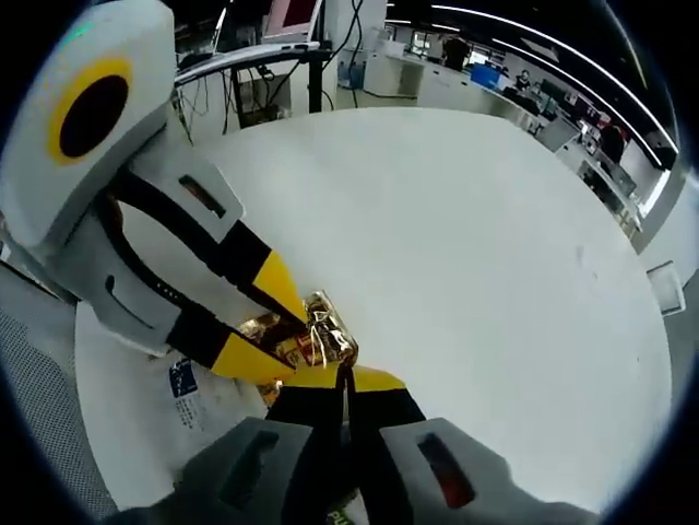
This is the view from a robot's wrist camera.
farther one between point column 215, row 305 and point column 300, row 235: point column 300, row 235
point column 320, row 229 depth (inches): 7.3
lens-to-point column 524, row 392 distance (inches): 4.4
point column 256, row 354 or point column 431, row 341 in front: point column 256, row 354
